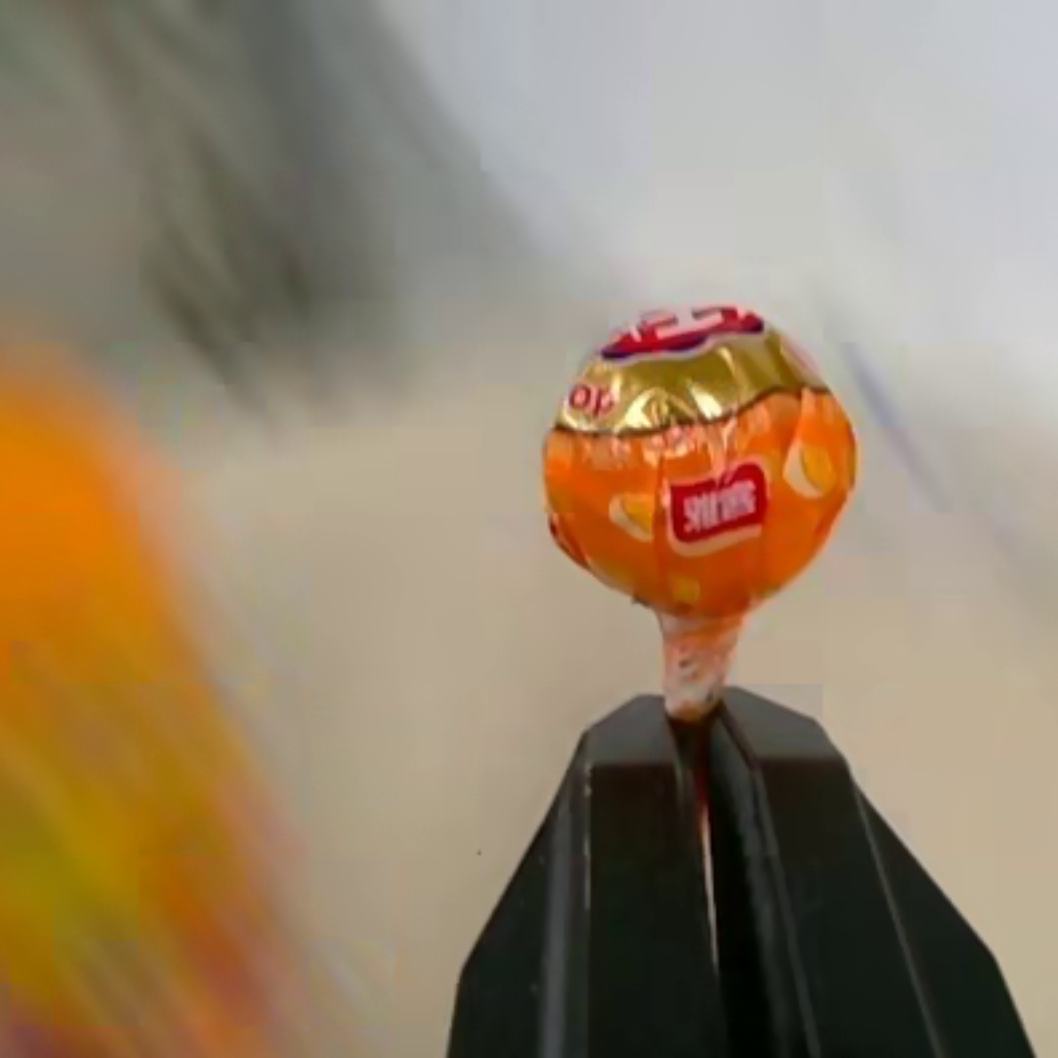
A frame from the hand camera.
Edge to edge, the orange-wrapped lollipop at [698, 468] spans 2.4 cm.
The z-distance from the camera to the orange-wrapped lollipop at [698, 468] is 8.3 cm.
